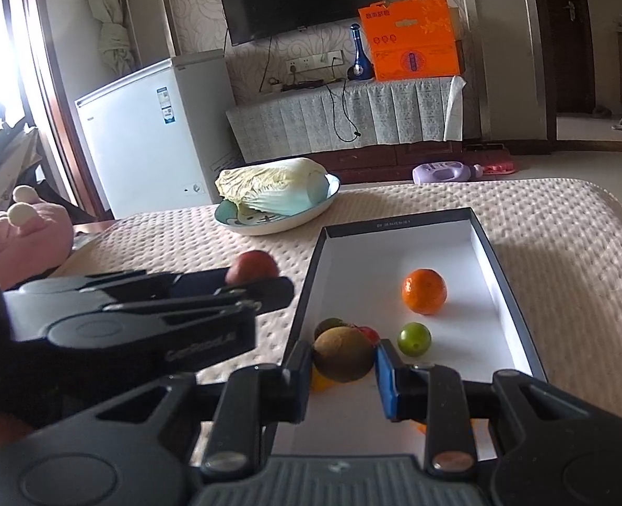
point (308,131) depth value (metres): 1.93
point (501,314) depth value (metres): 0.30
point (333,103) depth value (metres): 1.79
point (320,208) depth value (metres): 0.55
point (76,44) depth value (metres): 2.03
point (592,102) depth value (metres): 2.53
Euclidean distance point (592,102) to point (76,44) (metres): 4.12
